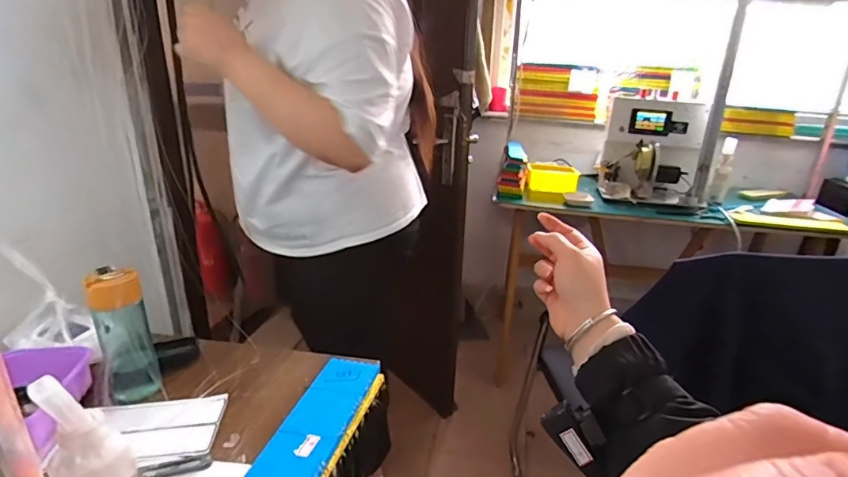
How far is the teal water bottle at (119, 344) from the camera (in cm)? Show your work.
Edges: (107, 266), (138, 403)
True size ≈ 19.6 cm
Size in pixels = √((138 - 107)² + (403 - 266)²) = 140 px
Focal length ≈ 480 px
Distance = focal length · true size / size in pixels = 480 · 19.6 / 140 = 67.2 cm
